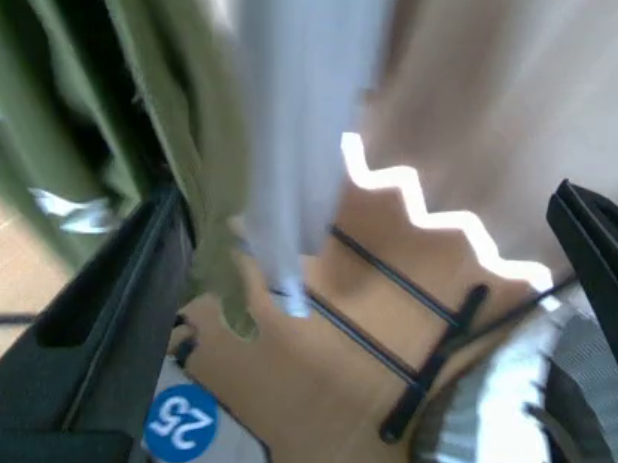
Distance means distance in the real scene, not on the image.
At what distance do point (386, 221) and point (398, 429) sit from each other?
17.78 inches

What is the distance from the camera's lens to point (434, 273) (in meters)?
1.096

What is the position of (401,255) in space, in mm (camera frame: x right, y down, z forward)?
(212, 55, 1105)

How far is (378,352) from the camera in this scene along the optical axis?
1.022 m

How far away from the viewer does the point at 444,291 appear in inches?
42.68

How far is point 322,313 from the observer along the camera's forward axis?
1042 mm

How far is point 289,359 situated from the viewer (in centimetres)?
100.7

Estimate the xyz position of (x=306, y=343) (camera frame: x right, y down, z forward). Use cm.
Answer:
(-0.5, 23.2, 101.9)

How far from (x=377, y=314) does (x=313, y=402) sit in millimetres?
226

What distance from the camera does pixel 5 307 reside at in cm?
100.5

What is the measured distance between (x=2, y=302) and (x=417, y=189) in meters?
0.922

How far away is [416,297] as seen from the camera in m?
1.073

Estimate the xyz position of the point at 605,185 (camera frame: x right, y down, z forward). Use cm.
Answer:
(50.1, -7.8, 78.4)

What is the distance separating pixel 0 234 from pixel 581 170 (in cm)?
115.3

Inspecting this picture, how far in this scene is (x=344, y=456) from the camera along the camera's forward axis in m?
0.951

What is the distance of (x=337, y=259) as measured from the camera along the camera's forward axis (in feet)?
3.581

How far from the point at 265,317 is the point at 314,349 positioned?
0.402 feet

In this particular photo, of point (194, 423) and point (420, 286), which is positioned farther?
point (420, 286)

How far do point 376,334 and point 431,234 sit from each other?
271mm
